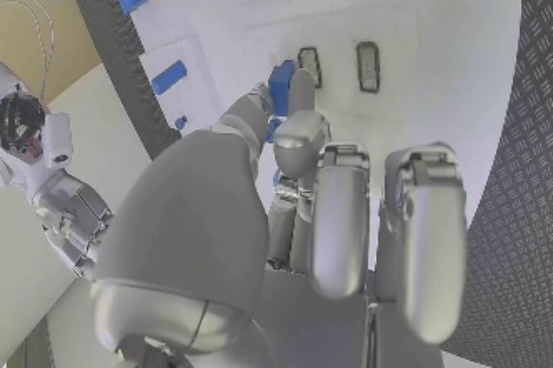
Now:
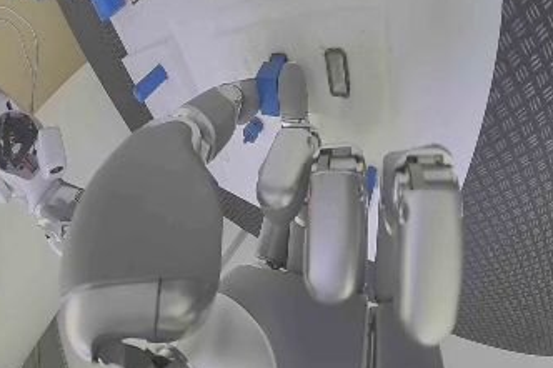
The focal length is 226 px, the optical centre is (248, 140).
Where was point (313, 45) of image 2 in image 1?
[346, 39]
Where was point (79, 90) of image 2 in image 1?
[89, 90]
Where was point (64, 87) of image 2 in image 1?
[74, 86]
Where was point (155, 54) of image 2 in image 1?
[176, 49]
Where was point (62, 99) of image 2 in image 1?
[72, 98]
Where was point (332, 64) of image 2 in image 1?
[363, 58]
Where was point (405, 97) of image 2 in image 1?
[432, 95]
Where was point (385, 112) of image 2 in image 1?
[412, 110]
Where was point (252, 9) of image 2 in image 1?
[285, 2]
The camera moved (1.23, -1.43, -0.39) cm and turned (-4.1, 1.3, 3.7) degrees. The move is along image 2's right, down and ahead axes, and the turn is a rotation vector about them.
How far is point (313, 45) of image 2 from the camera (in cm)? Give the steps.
Match in image 1: (346, 39)
Lens distortion: too large to triangulate
Depth: about 11.3 cm
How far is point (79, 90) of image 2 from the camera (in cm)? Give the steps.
Match in image 1: (89, 90)
Lens distortion: too large to triangulate
Depth: about 112.7 cm
